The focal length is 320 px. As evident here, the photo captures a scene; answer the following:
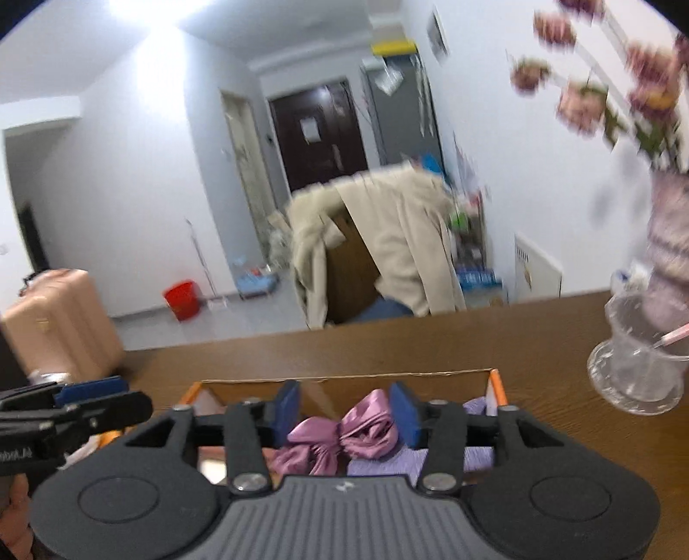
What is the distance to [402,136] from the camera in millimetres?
2583

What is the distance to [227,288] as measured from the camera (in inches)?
110.79

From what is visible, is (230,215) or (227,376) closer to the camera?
(227,376)

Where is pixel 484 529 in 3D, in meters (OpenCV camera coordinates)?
(0.022, 0.039, 0.036)

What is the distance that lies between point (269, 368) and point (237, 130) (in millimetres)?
3638

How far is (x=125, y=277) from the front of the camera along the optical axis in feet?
9.321

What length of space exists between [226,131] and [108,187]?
4.404 ft

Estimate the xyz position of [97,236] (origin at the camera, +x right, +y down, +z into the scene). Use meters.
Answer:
(-2.618, -0.532, 2.673)

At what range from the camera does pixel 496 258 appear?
5.214 feet

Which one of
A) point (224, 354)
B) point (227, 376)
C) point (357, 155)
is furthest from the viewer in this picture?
point (357, 155)

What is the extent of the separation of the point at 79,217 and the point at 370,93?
3.203m

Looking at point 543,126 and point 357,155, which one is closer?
point 543,126

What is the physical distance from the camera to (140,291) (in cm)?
289.0

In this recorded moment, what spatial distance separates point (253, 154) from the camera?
3.703 m

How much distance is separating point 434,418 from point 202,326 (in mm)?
2754

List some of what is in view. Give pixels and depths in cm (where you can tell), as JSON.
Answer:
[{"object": "pink satin bow", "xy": [346, 437], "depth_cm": 26.7}, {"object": "brown table", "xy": [389, 346], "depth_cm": 45.4}, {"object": "cardboard box", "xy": [495, 380], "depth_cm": 24.7}, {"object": "lilac cloth", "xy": [380, 469]}, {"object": "clear glass", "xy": [636, 363]}, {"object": "chair", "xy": [349, 275], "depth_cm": 102.9}]

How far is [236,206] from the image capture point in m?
3.033

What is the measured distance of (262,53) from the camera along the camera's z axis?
3358 mm
